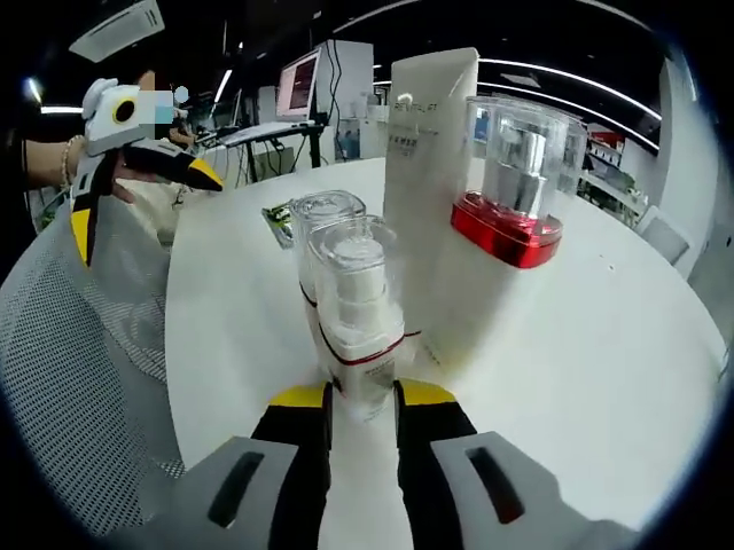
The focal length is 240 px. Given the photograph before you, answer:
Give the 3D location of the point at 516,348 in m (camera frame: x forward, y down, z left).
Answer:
(0.172, 0.062, -0.132)

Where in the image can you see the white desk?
(595, 332)

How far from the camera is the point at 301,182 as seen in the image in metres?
0.518

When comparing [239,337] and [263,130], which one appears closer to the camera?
[239,337]

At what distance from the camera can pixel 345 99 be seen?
355.1cm

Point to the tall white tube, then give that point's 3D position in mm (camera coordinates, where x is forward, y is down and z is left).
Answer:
[430,185], at (93, -38, -28)

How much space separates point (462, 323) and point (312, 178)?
0.549 m

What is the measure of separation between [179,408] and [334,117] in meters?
4.548

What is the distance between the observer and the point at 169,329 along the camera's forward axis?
0.187 metres

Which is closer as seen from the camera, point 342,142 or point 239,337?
point 239,337

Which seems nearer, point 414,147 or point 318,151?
point 414,147

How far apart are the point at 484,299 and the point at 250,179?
5.940 ft

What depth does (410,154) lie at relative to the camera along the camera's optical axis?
9.8cm

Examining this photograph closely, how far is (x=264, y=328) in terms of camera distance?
196 mm

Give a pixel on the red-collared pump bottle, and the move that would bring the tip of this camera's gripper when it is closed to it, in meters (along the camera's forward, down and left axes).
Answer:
(512, 194), offset (-0.065, -0.081, -0.035)

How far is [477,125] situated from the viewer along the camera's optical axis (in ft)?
0.216

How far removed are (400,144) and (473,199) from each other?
48 millimetres

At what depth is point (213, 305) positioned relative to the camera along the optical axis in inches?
8.53

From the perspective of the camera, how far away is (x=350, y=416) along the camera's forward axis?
13.9cm

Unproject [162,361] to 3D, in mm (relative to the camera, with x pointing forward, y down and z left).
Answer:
(162, 82, 192)
